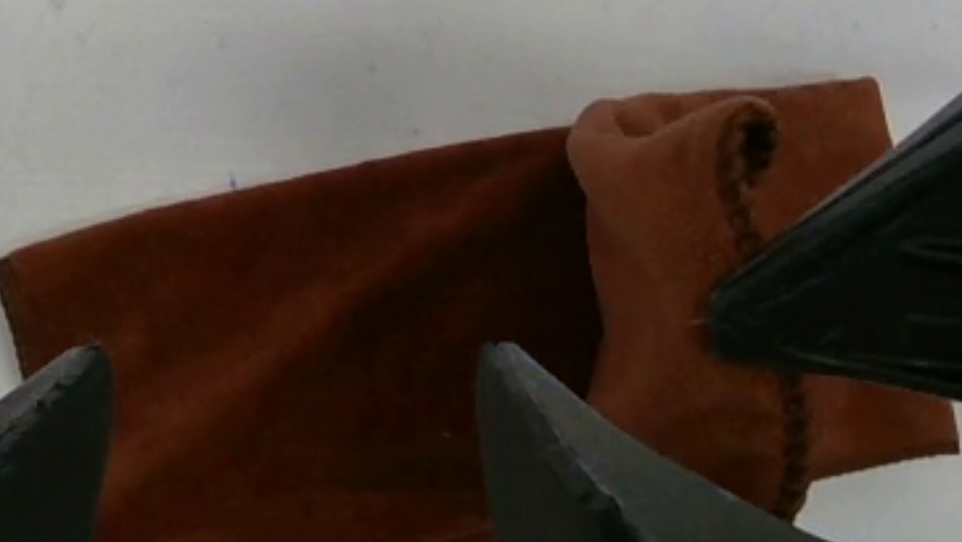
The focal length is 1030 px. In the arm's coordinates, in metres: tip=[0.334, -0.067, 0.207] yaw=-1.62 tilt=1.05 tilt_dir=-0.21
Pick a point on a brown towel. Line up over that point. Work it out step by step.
Brown towel: at (292, 326)
Spot straight below the gripper: (157, 369)
Error right in the image ≈ 0.043 m
Error up in the image ≈ 0.014 m
Image right, in the arm's axes = (cos(yaw), sin(yaw)) = (cos(-1.62), sin(-1.62)) = (-0.049, -0.999)
Image up, in the arm's axes = (-sin(yaw), cos(yaw)) = (0.999, -0.049)
Move = error right × image right + error up × image up = 0.043 × (-0.049, -0.999) + 0.014 × (0.999, -0.049) = (0.012, -0.044) m
New position = tip + move = (0.334, -0.067) + (0.012, -0.044) = (0.346, -0.111) m
Length of the move = √(0.012² + (-0.044)²) = 0.046 m
Already lined up (within 0.02 m)? 0.046 ≥ 0.02, so no
